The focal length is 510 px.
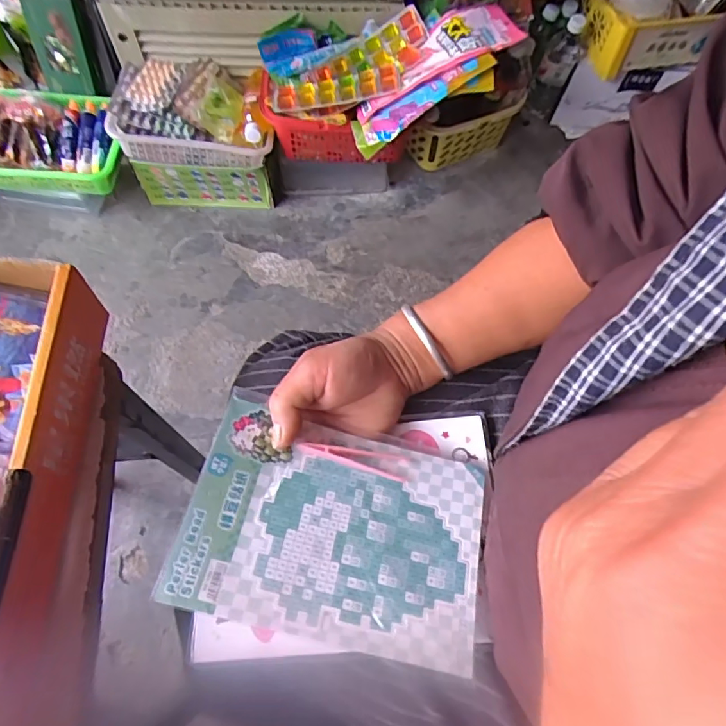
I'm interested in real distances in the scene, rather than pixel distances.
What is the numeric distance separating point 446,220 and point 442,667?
2.808 feet

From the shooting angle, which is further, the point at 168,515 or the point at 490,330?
the point at 168,515

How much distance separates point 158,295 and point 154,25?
44.7cm

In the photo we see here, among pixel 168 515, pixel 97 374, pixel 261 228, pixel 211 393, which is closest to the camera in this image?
pixel 97 374

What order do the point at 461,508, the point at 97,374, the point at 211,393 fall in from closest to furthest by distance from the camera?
the point at 461,508
the point at 97,374
the point at 211,393

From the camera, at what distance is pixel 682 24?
90.2 cm

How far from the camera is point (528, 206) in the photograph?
39.94 inches

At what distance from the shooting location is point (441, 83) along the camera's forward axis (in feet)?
2.533

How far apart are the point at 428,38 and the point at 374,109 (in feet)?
0.541

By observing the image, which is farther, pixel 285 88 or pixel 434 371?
pixel 285 88

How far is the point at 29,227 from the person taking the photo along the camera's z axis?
93.8cm

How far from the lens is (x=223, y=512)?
0.306 metres

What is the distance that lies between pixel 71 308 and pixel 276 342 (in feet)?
0.508

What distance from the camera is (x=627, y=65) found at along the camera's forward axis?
0.944 meters

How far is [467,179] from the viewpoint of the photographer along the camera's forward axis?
102.2 centimetres

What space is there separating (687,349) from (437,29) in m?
0.879

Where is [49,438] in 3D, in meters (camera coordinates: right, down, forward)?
(-0.201, 0.049, 0.328)

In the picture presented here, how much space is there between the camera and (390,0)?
845 millimetres

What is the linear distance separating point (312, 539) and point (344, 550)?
0.069 ft

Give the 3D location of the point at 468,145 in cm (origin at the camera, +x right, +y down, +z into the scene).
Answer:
(20.8, -42.8, 100.9)

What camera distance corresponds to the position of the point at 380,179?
3.255 ft

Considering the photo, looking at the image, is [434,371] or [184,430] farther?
[184,430]

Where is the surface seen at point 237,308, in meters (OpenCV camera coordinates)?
(-0.223, -0.096, 0.912)
